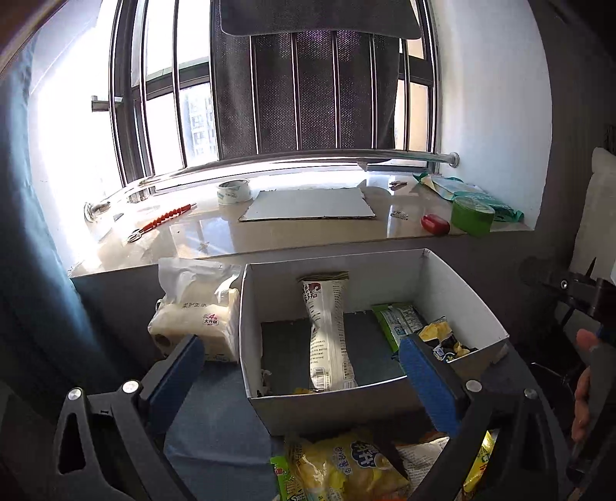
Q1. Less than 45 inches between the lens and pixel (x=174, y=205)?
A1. Yes.

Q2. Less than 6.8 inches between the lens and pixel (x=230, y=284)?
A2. No.

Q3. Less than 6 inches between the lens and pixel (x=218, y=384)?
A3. No.

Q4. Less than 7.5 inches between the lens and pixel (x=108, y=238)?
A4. No.

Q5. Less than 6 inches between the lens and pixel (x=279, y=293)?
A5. No.

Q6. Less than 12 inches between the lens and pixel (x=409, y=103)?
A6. No.

